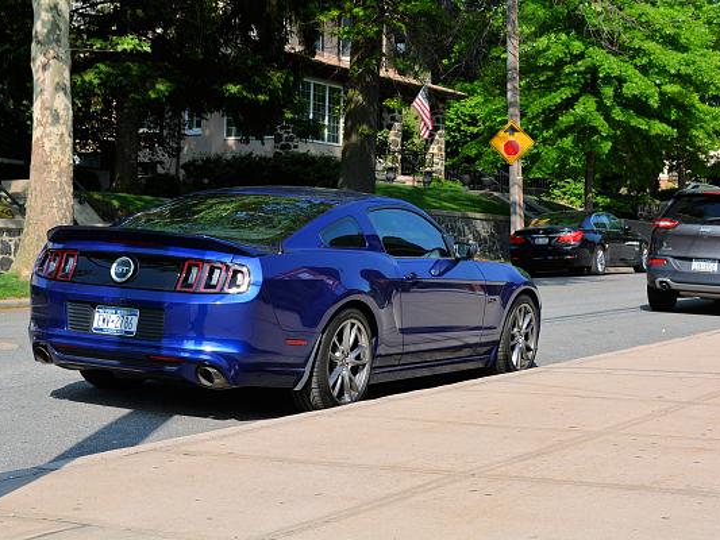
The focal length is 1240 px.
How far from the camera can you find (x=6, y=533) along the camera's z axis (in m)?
5.00

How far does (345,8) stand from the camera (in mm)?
25311

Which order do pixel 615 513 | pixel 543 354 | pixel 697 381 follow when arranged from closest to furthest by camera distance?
pixel 615 513, pixel 697 381, pixel 543 354

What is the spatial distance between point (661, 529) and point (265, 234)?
13.8ft

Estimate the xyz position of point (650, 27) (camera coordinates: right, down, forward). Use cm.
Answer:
(872, -728, 3718)

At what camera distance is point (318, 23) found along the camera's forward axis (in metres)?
28.2

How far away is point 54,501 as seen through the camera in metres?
5.57

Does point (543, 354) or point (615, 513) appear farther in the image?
point (543, 354)

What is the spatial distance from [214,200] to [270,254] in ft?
5.04

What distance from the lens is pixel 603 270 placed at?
30537 millimetres

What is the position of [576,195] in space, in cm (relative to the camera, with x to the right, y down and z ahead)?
(944, -328, 5409)

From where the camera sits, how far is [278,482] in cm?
602

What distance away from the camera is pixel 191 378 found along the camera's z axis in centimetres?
811

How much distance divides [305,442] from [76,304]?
7.49ft

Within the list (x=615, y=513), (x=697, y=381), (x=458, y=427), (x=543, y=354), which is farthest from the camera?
(x=543, y=354)

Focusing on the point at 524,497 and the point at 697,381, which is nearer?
the point at 524,497

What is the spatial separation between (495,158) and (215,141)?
9302 millimetres

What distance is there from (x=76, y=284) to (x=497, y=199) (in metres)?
35.3

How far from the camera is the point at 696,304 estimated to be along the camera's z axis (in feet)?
69.8

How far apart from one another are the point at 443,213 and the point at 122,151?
360 inches

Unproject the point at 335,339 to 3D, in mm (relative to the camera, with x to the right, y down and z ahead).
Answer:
(-172, 491, 8726)

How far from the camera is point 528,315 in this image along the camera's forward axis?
37.1 feet

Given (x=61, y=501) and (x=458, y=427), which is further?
(x=458, y=427)
